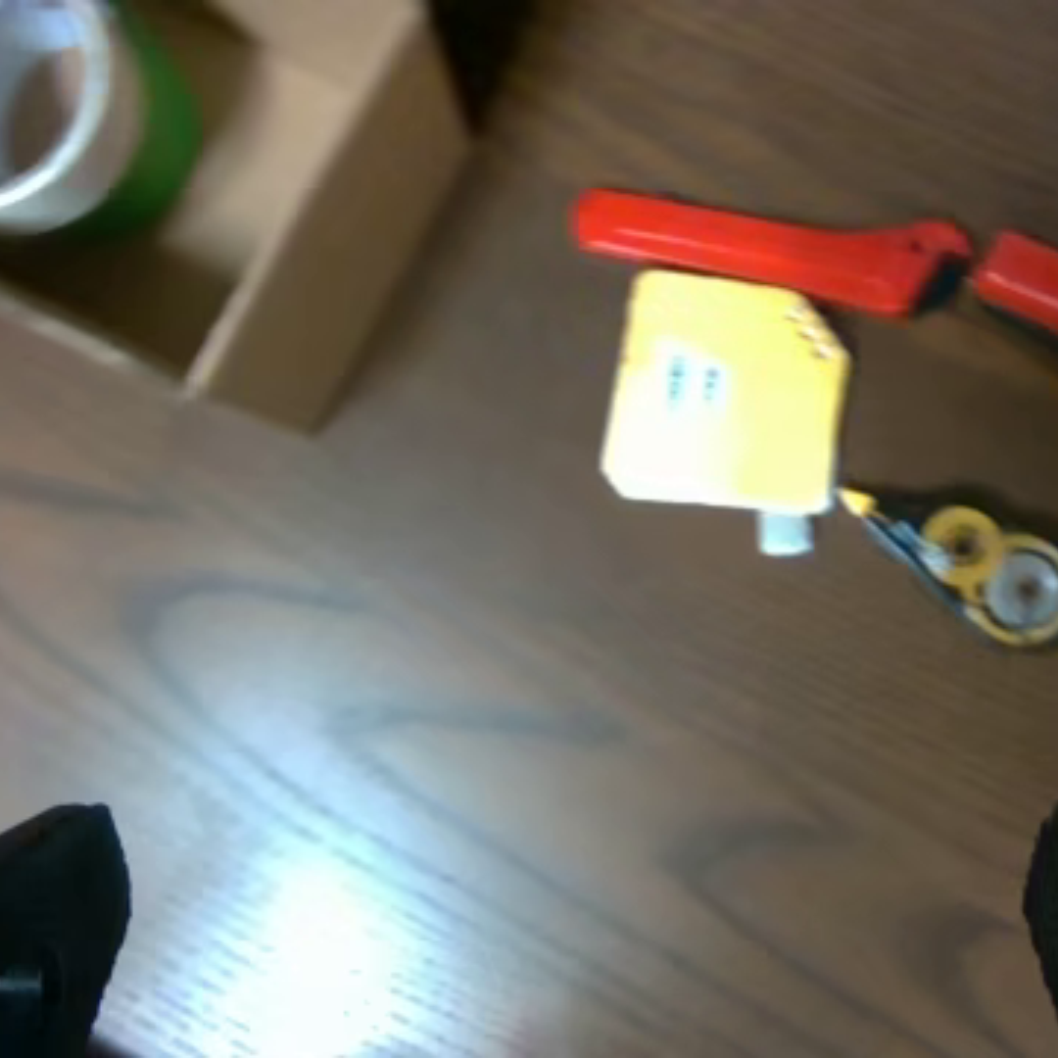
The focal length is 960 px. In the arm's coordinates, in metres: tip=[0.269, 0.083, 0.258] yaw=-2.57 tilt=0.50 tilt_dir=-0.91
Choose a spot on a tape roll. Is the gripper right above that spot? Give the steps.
Tape roll: at (13, 104)
Spot straight below the gripper: (607, 668)
Error right in the image ≈ -0.244 m
Error up in the image ≈ 0.227 m
Image right, in the arm's axes = (cos(yaw), sin(yaw)) = (cos(-2.57), sin(-2.57)) = (-0.841, -0.541)
Image up, in the arm's axes = (-sin(yaw), cos(yaw)) = (0.541, -0.841)
Move = error right × image right + error up × image up = -0.244 × (-0.841, -0.541) + 0.227 × (0.541, -0.841) = (0.328, -0.059) m
New position = tip + move = (0.269, 0.083) + (0.328, -0.059) = (0.597, 0.024) m
Length of the move = √(0.328² + (-0.059)²) = 0.333 m
Lined up (within 0.02 m)? 0.333 ≥ 0.02, so no
